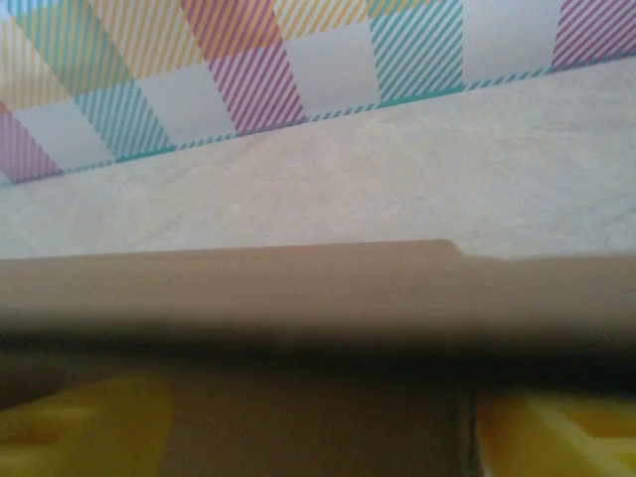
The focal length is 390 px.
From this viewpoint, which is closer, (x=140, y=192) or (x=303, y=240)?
(x=303, y=240)

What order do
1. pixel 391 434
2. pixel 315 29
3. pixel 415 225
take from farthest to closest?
pixel 315 29 > pixel 415 225 > pixel 391 434

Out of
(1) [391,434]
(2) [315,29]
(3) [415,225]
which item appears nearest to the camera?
(1) [391,434]

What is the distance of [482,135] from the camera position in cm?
33.8

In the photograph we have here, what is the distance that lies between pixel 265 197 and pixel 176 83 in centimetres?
19.1

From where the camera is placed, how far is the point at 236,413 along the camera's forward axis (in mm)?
225

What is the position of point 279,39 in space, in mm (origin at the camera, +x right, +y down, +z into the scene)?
(-34, -204, 394)

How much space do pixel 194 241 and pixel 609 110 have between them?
364 millimetres

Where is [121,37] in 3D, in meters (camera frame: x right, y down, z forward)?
(-0.198, -0.210, 0.400)

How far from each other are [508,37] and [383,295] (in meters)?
0.306

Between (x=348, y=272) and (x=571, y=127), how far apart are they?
22.3cm

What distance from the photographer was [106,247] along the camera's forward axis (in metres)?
0.368

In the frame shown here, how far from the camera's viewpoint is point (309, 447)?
0.668 ft

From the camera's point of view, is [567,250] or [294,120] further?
[294,120]

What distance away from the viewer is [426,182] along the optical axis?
0.316 metres

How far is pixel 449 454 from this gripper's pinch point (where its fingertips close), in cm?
13.1

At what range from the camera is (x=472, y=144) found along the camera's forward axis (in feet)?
1.092

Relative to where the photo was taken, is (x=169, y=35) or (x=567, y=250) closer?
(x=567, y=250)

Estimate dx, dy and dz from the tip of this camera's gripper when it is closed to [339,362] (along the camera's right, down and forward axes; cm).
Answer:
(1.4, 3.7, 13.8)

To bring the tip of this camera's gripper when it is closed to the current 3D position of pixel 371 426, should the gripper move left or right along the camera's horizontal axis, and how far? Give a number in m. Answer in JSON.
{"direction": "right", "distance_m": 0.029}

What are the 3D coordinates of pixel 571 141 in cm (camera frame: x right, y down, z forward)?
(20.4, -7.7, 30.5)

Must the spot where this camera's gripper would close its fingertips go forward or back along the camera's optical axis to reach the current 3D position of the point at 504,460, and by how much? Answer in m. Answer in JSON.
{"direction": "back", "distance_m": 0.018}

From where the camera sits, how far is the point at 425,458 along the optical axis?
18.8 centimetres

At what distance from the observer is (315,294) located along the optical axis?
10.48 inches

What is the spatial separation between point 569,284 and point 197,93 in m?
0.403

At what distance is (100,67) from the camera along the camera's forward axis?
424mm

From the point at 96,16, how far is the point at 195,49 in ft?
0.322
